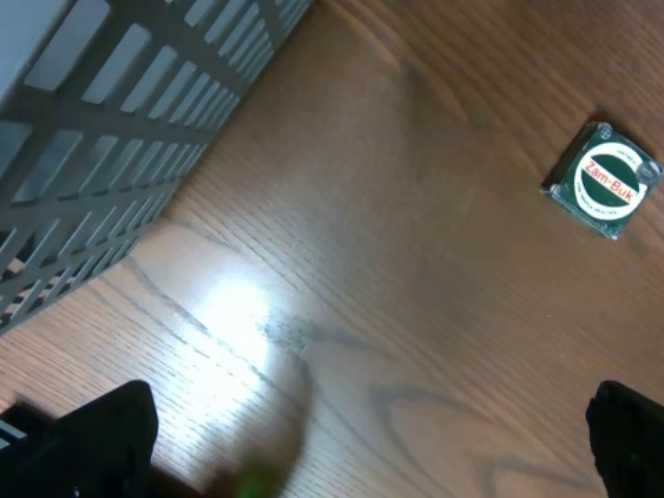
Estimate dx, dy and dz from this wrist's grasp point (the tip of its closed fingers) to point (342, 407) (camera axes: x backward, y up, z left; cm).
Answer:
(-27.4, -9.6, -0.2)

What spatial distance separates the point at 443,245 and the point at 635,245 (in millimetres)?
156

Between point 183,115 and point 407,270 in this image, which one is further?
point 407,270

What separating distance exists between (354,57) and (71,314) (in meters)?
0.294

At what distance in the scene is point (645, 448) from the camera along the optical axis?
0.226 ft

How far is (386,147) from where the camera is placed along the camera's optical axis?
0.337 meters

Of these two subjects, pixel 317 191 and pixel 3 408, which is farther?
pixel 3 408

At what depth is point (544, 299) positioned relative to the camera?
34.9cm

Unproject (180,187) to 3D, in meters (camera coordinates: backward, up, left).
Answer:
(-0.349, 0.047, 0.113)

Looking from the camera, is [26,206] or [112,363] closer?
[26,206]

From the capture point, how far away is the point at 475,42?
1.058 feet

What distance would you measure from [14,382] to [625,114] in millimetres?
524

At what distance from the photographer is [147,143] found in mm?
209

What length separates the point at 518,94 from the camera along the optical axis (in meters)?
0.327

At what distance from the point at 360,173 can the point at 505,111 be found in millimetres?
119

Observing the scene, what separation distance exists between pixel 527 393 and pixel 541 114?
0.226 metres

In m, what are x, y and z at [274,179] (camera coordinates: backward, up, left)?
(-0.344, 0.053, 0.042)

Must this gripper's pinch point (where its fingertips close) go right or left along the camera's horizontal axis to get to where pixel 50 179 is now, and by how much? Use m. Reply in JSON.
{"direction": "left", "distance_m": 0.098}

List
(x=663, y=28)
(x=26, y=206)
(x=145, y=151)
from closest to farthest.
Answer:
(x=26, y=206)
(x=145, y=151)
(x=663, y=28)

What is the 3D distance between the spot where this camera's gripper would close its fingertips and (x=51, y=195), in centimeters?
13.4

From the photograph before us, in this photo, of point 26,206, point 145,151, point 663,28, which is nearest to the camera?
point 26,206

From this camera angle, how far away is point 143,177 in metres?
0.240

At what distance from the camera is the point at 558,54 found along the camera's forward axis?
12.64 inches

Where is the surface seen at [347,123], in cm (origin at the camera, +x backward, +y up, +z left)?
(-33.6, 9.3, -1.3)

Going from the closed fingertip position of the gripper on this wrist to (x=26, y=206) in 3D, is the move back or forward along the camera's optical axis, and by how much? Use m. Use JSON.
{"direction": "forward", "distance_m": 0.057}

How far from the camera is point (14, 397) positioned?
0.378 metres

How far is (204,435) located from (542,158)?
350mm
